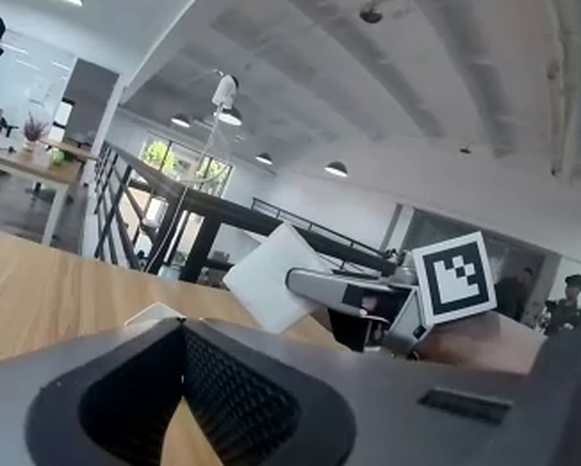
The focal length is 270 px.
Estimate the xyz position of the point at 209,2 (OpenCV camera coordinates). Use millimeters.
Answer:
(-396, -1457, 1294)

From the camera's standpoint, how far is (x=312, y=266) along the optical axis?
12.10 inches

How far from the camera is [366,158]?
238.82 inches

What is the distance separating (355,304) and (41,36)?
5.53 meters

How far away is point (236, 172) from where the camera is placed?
686.8 cm

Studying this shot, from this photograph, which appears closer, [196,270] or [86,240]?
[196,270]

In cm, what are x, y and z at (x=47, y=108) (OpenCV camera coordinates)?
(-388.7, -204.7, 287.9)

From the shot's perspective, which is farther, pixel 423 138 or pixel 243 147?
pixel 243 147

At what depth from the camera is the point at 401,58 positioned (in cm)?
352.7

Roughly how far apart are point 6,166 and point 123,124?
4.64m

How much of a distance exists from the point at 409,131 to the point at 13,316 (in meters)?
6.42

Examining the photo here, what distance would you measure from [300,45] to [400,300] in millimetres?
4481

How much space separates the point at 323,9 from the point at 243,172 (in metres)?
4.44

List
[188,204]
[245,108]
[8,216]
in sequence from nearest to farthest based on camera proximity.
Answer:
1. [188,204]
2. [8,216]
3. [245,108]

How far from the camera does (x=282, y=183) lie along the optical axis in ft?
21.34

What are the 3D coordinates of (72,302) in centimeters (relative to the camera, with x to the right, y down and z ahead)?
(-38.9, 15.0, 39.0)

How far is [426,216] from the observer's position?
6.01m

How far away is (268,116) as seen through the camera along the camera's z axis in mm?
6514

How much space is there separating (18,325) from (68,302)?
124mm

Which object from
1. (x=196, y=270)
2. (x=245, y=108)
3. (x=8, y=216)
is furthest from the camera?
(x=245, y=108)

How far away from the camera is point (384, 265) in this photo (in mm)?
1713

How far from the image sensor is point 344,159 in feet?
20.32
